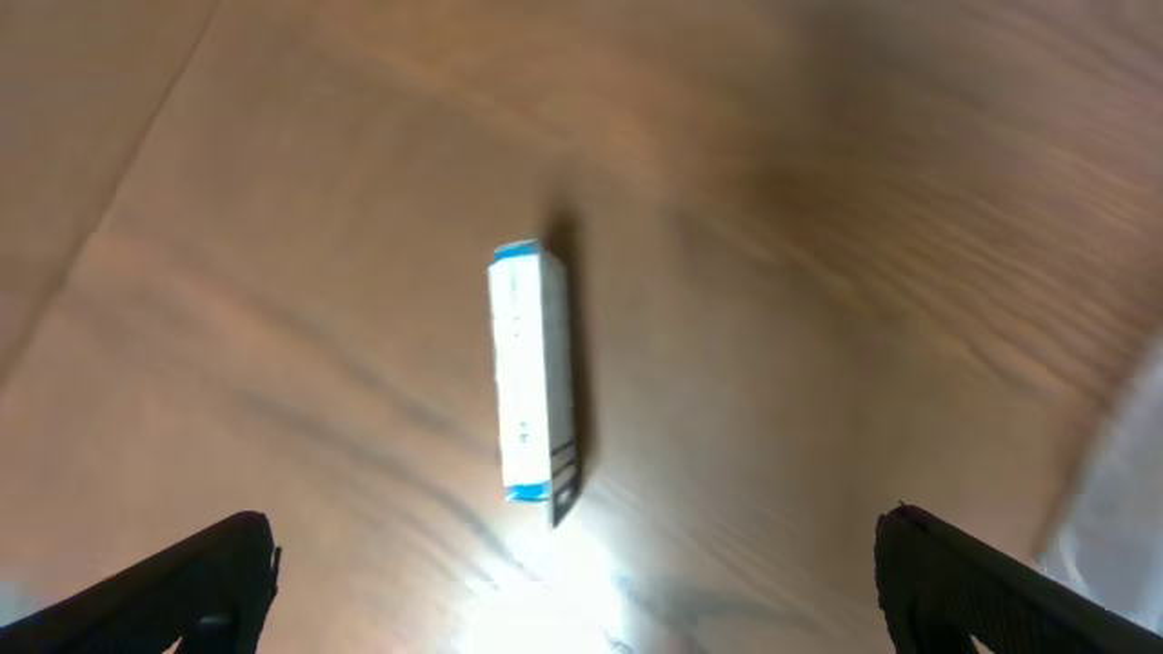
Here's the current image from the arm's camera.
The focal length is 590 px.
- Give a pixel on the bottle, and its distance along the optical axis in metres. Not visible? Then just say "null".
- null
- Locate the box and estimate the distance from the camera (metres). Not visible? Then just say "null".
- [529, 371], 0.305 m
